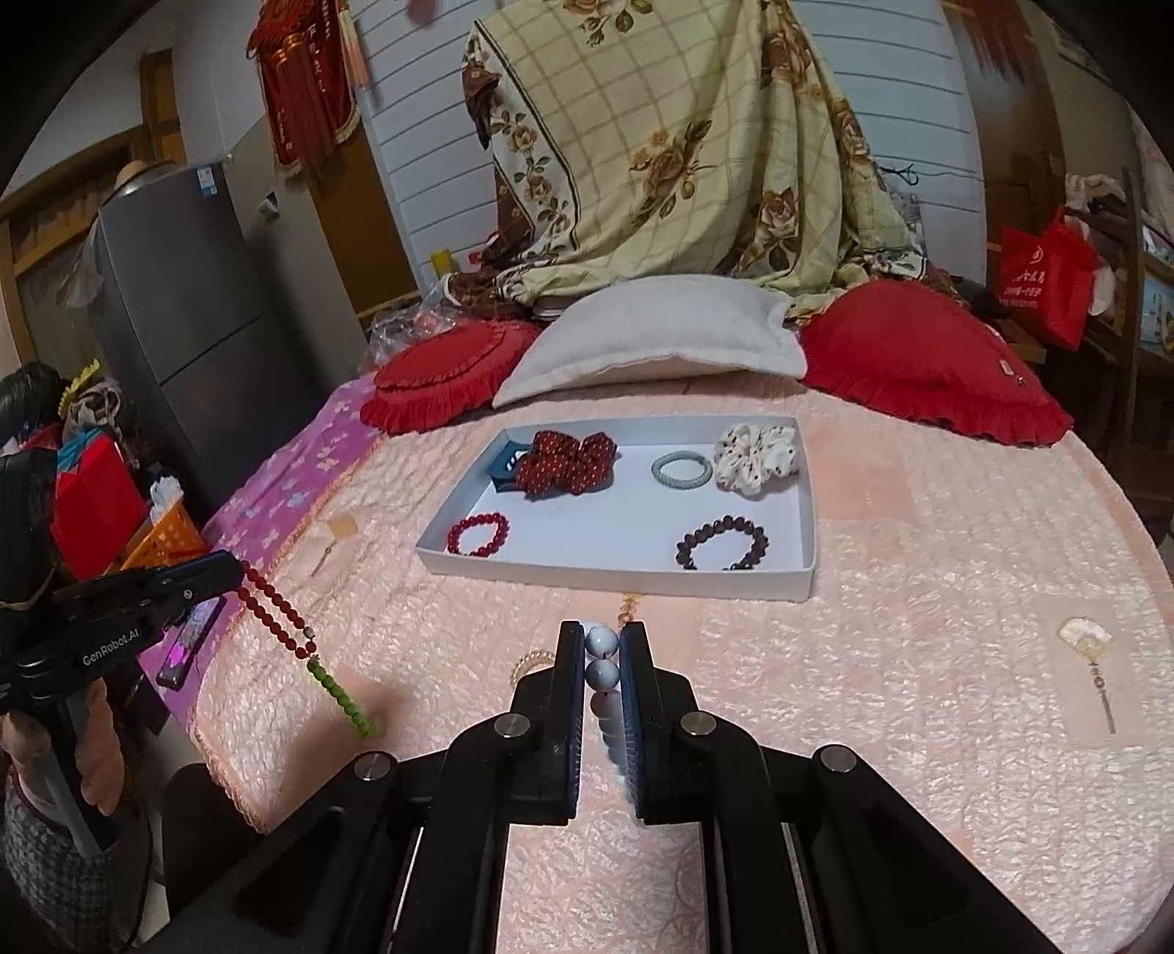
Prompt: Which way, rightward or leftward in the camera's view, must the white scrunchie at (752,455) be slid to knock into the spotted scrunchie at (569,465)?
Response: Leftward.

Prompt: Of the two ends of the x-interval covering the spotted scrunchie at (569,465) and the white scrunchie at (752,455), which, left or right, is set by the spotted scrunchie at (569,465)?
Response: Left.

